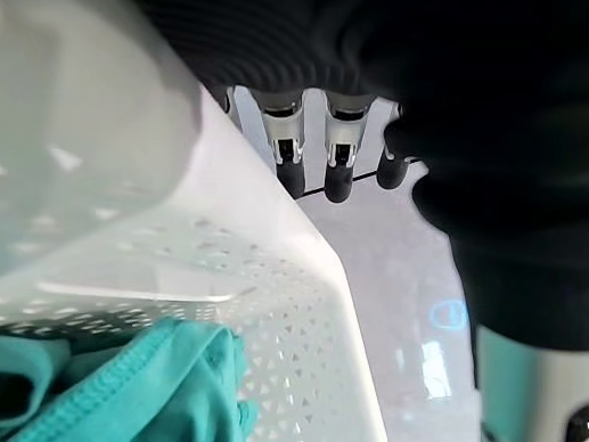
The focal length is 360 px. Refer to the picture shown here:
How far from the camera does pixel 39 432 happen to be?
0.09 meters

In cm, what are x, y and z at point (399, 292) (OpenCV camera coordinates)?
(13.3, 9.1, 43.9)

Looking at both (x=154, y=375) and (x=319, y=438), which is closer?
(x=154, y=375)

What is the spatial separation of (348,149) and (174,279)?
0.324ft

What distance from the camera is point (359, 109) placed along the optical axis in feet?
0.43

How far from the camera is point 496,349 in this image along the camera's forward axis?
0.206 ft

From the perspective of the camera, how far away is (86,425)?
3.69 inches

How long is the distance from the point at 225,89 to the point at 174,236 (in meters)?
0.04

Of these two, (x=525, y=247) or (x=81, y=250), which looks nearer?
(x=525, y=247)

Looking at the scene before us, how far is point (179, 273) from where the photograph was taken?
0.357 feet

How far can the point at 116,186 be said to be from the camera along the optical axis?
67 mm

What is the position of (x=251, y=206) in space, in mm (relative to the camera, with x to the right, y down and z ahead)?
(-12, -4, 100)

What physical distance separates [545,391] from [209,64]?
9.2cm

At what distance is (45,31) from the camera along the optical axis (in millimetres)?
48

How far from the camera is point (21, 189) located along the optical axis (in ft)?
0.19

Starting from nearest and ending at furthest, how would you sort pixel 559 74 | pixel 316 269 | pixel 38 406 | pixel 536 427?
pixel 559 74
pixel 536 427
pixel 38 406
pixel 316 269

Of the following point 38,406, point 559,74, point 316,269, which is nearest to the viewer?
point 559,74

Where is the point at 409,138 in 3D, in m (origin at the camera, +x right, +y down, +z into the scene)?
(0.021, -0.015, 0.064)

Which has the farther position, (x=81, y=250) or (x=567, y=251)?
(x=81, y=250)

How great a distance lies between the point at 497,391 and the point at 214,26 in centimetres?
8.8

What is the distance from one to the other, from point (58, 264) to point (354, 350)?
0.15 m

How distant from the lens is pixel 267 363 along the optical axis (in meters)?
0.20

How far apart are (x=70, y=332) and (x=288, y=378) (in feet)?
0.40
